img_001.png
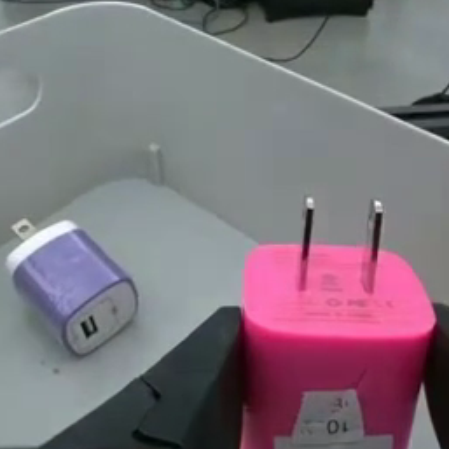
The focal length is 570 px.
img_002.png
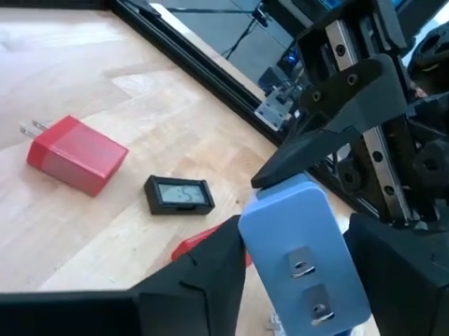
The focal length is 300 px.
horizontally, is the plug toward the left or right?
left
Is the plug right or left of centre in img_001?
left
